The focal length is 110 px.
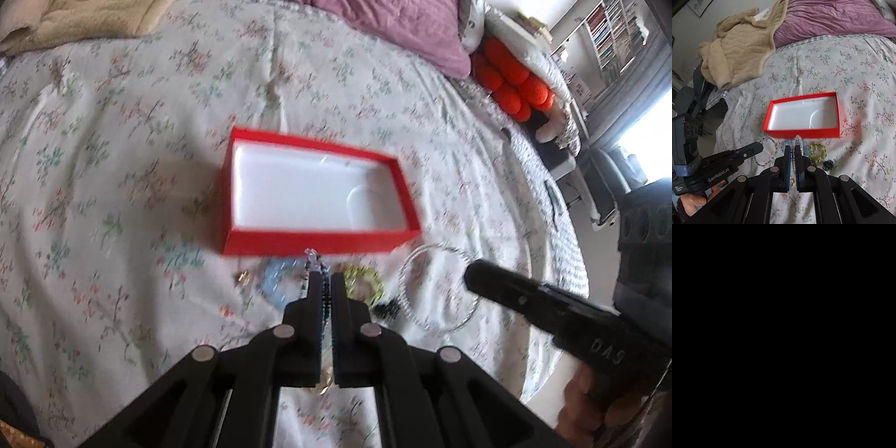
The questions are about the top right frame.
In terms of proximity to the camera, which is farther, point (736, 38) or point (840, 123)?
point (736, 38)

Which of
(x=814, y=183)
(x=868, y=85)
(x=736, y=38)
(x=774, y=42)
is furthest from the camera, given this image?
(x=736, y=38)

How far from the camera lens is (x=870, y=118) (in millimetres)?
191

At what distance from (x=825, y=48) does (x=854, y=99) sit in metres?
0.248

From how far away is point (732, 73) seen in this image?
0.659 metres

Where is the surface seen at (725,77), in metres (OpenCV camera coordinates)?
(-0.396, -0.238, 0.609)

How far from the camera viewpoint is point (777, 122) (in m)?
0.280

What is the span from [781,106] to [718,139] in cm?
47.0

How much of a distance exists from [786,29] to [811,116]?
554 millimetres

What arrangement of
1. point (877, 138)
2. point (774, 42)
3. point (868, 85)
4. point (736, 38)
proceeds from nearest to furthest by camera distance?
point (877, 138) < point (868, 85) < point (774, 42) < point (736, 38)

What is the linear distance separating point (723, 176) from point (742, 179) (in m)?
0.059

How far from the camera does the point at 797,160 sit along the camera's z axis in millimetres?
86

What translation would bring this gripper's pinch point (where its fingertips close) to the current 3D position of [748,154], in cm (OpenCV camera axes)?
(-7.1, 2.0, 3.2)

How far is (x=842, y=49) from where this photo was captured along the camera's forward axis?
310mm

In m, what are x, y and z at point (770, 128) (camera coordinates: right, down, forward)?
(-0.036, 0.042, 0.276)

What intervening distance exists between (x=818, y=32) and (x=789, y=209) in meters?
0.737

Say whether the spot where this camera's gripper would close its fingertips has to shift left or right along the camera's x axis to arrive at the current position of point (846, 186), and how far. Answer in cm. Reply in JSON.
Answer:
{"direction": "right", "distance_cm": 2.8}

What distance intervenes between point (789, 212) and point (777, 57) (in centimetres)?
59.1

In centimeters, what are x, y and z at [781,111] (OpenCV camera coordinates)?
(-0.6, -0.3, 29.2)

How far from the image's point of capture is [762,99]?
16.19 inches

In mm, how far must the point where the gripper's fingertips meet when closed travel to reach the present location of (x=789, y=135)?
126

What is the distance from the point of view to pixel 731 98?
65.0cm

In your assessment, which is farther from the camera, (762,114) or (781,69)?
(781,69)

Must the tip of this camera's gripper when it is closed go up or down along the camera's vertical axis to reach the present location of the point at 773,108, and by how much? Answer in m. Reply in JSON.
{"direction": "up", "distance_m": 0.059}

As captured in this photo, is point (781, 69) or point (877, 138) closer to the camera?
point (877, 138)

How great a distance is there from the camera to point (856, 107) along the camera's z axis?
0.228 metres

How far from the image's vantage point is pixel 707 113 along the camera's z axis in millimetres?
1923
